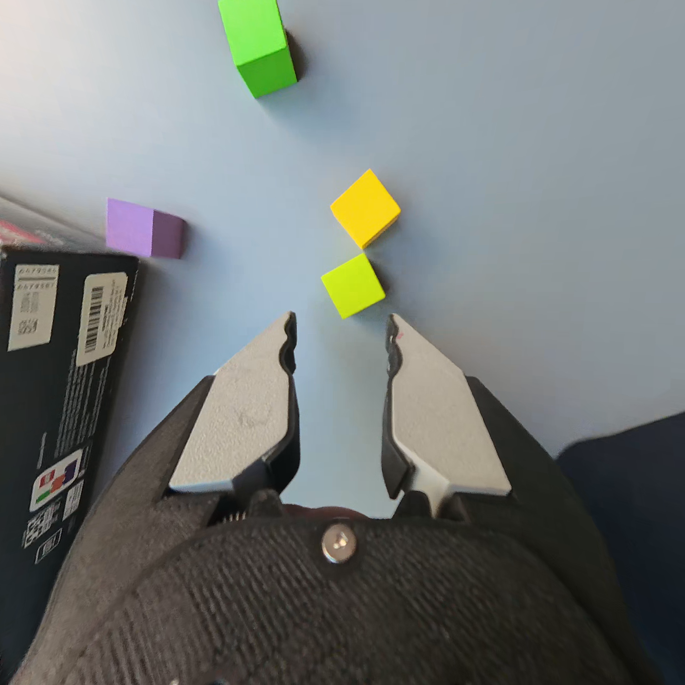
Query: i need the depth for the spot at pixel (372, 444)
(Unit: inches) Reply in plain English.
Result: The estimated depth of the spot at pixel (372, 444) from the camera is 7.8 in.
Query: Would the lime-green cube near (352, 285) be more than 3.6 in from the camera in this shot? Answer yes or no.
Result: Yes
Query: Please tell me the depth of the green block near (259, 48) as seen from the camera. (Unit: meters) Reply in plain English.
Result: In camera coordinates, the green block near (259, 48) has a depth of 0.128 m.
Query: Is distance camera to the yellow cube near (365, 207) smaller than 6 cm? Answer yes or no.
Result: No
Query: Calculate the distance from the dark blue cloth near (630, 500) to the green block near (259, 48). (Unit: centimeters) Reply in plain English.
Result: The straight-line distance between the dark blue cloth near (630, 500) and the green block near (259, 48) is 29.9 cm.
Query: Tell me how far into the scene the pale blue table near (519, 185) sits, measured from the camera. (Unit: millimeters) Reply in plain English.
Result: From where the picture was taken, the pale blue table near (519, 185) is about 155 mm away.
